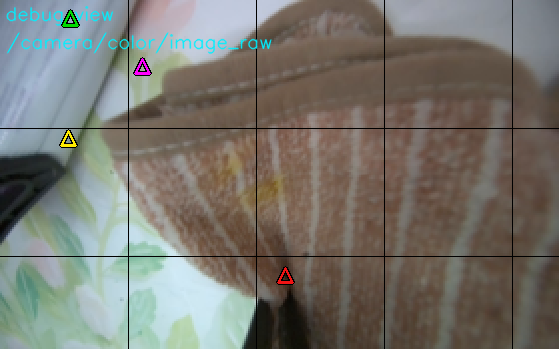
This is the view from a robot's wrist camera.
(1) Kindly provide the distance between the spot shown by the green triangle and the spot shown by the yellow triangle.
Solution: Estimated: 55 millimeters.
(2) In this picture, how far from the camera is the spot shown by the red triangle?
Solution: About 81 millimeters from the camera.
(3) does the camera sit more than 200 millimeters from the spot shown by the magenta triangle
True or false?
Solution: False.
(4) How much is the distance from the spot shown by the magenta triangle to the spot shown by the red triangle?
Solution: Approximately 109 millimeters.
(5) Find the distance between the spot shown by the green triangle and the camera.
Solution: I'd estimate 88 millimeters.
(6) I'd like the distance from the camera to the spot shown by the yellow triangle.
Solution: 107 millimeters.
